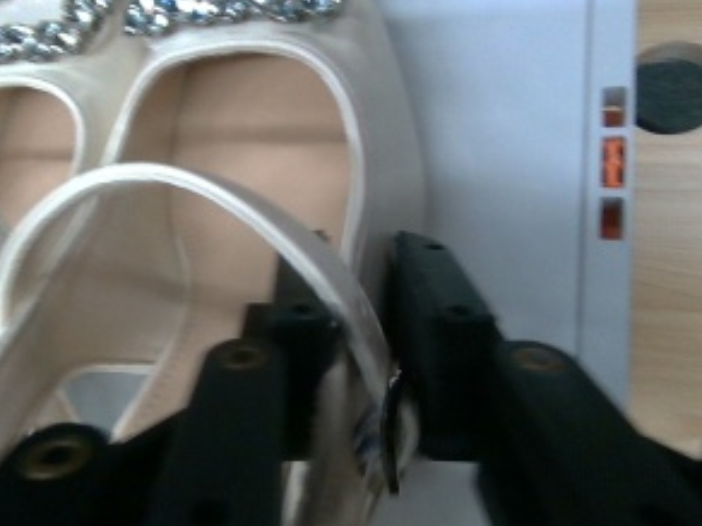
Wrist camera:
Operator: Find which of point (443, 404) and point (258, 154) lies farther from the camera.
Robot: Point (258, 154)
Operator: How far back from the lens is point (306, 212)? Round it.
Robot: About 13 cm
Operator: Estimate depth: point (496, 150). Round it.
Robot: About 15 cm
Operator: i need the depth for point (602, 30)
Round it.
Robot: About 14 cm
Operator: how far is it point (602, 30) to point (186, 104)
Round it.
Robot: About 11 cm
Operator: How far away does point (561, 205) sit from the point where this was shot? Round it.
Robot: About 14 cm
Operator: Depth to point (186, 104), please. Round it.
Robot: About 14 cm
